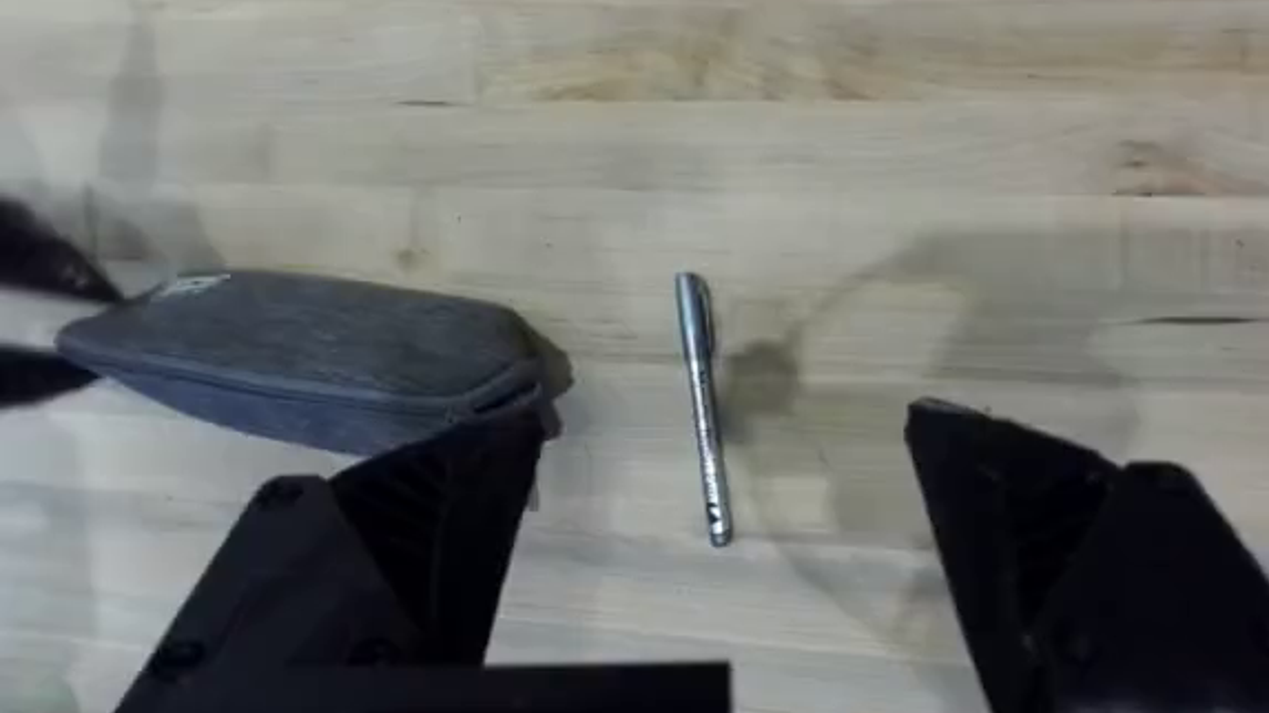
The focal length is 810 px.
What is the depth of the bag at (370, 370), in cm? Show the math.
True size ≈ 22.4 cm
Endpoints: (71, 323), (539, 398)
Size in pixels = √((539 - 71)² + (398 - 323)²) = 474 px
Distance from the camera = focal length × true size / size in pixels = 810 × 22.4 / 474 = 38.3 cm
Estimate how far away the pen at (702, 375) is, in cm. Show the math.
True size ≈ 14.0 cm
Endpoints: (691, 274), (721, 545)
Size in pixels = √((721 - 691)² + (545 - 274)²) = 273 px
Distance from the camera = focal length × true size / size in pixels = 810 × 14.0 / 273 = 41.5 cm
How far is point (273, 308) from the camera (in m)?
0.396
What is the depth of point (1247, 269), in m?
0.377
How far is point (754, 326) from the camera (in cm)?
41.6
